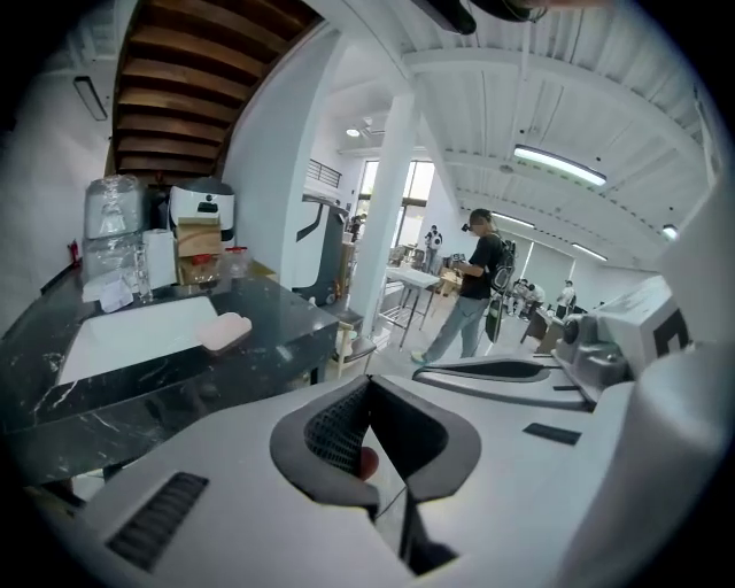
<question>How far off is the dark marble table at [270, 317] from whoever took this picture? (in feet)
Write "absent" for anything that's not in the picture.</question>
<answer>1.5 feet</answer>
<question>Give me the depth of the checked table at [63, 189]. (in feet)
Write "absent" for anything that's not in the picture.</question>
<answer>absent</answer>
